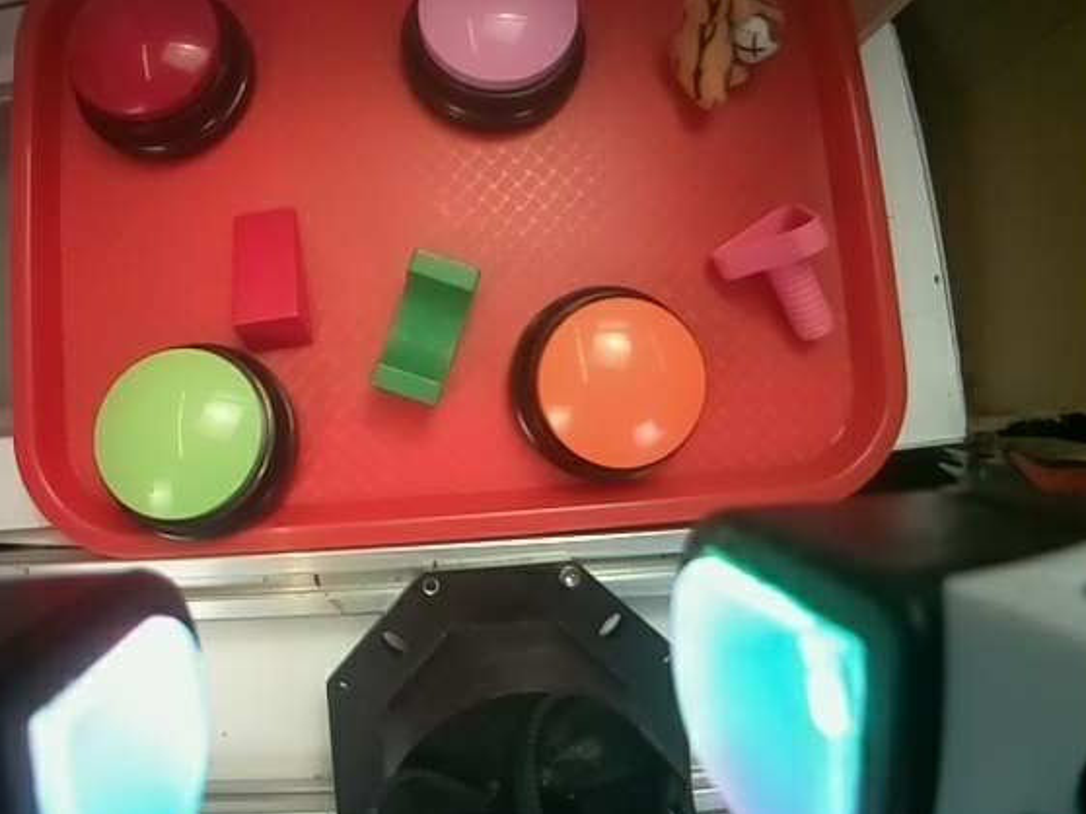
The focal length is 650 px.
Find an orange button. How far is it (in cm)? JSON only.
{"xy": [614, 372], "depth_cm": 26.7}
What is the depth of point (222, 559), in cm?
29.6
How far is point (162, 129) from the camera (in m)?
0.295
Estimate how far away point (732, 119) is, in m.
0.315
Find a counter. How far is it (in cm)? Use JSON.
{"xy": [442, 559], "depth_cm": 29.6}
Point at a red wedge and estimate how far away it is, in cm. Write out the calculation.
Pixel: (271, 273)
Opposite edges: (257, 212), (275, 349)
Size in pixels = √((275 - 257)² + (349 - 212)²) = 138 px
Real size ≈ 6.4 cm
Depth = focal length × real size / size in pixels = 650 × 6.4 / 138 = 30.1 cm
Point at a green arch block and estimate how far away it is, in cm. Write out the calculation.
Pixel: (427, 328)
Opposite edges: (404, 395), (449, 259)
Size in pixels = √((449 - 404)² + (395 - 259)²) = 143 px
Real size ≈ 6.4 cm
Depth = focal length × real size / size in pixels = 650 × 6.4 / 143 = 29.1 cm
